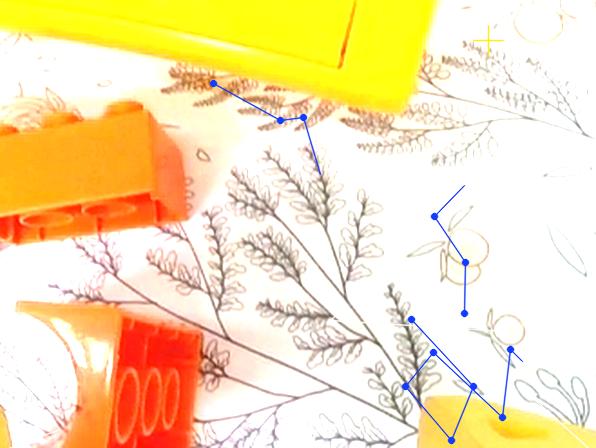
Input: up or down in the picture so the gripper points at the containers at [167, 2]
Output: up
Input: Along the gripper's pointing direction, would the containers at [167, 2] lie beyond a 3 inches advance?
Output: yes
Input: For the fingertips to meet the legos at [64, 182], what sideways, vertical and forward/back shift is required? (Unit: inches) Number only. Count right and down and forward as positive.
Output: -1.3, -0.1, 2.8
